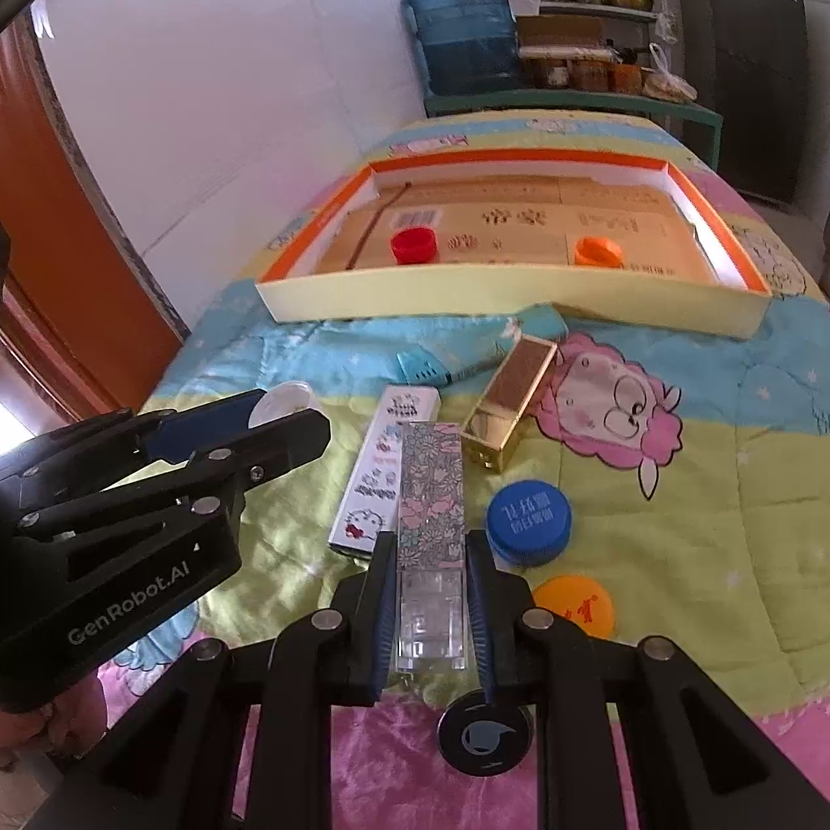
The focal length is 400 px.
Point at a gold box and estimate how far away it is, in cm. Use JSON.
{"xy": [490, 433], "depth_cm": 14.8}
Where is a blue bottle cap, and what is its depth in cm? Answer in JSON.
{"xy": [529, 514], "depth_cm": 13.1}
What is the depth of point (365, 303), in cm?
21.8
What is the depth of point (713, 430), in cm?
14.7
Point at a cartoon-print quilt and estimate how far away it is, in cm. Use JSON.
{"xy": [735, 483], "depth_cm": 13.2}
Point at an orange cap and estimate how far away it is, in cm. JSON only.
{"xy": [580, 599], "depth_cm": 11.3}
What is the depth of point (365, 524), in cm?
14.5
